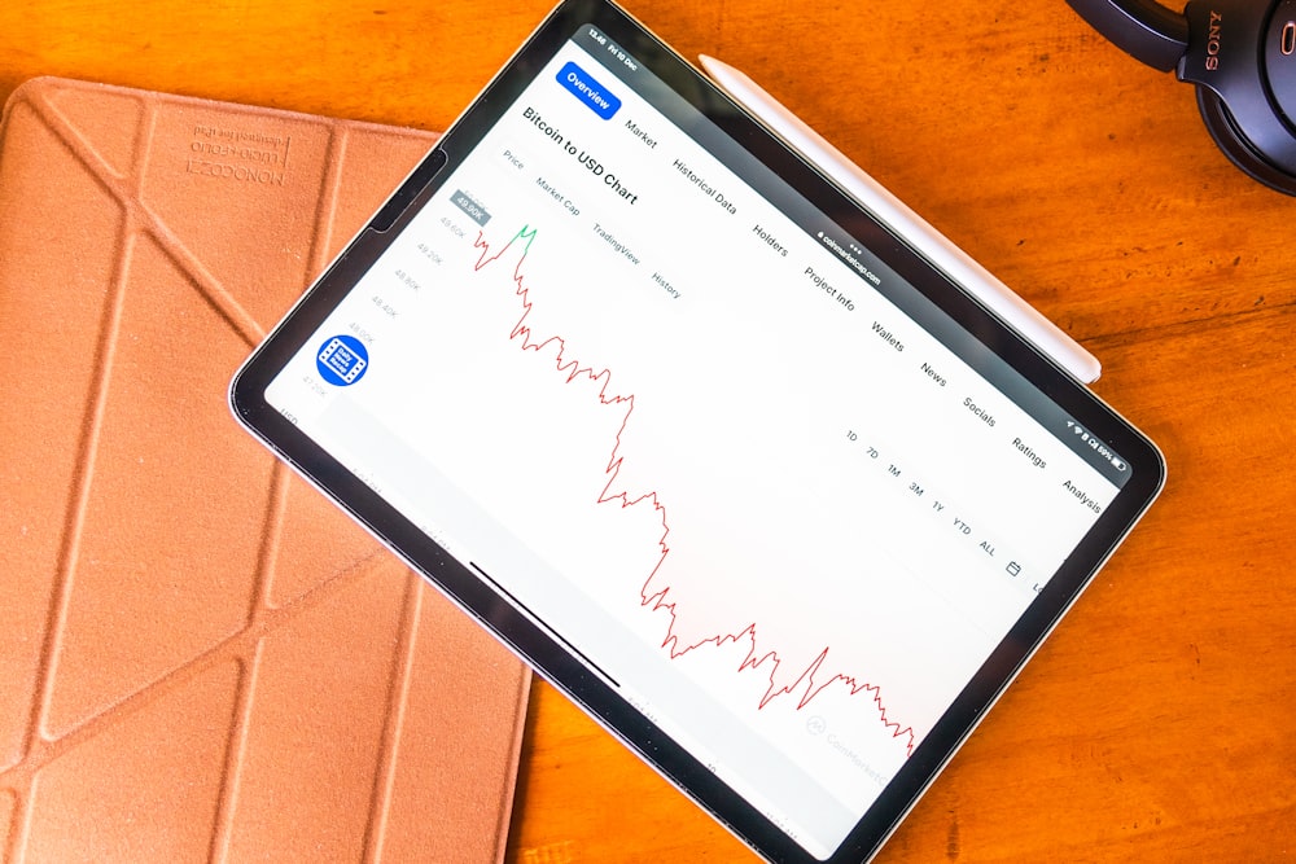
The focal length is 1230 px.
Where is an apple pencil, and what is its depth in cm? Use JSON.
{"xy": [905, 222], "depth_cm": 39.6}
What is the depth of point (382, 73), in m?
0.433
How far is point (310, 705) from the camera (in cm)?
41.6
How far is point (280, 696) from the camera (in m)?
0.417
